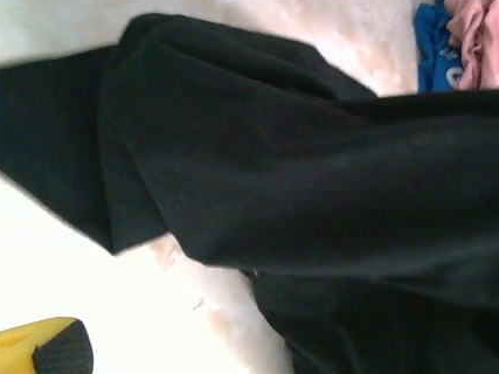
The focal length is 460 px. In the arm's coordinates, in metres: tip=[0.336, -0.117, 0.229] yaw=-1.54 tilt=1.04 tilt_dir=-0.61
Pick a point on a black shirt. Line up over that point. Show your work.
Black shirt: at (383, 243)
Spot straight below the gripper: (16, 326)
Offset right in the picture ~ 0.088 m
Offset up in the picture ~ 0.035 m
Picture right, in the arm's axes = (cos(yaw), sin(yaw)) = (cos(-1.54), sin(-1.54)) = (0.031, -1.000)
Picture up, in the arm's axes = (-sin(yaw), cos(yaw)) = (1.000, 0.031)
Move = offset right * picture right + offset up * picture up = 0.088 * (0.031, -1.000) + 0.035 * (1.000, 0.031) = (0.038, -0.087) m
Goal = tip + move = (0.336, -0.117) + (0.038, -0.087) = (0.374, -0.204) m
Length of the move = sqrt(0.038**2 + (-0.087)**2) = 0.095 m
Lined up already (within 0.02 m)? 0.095 >= 0.02, so no
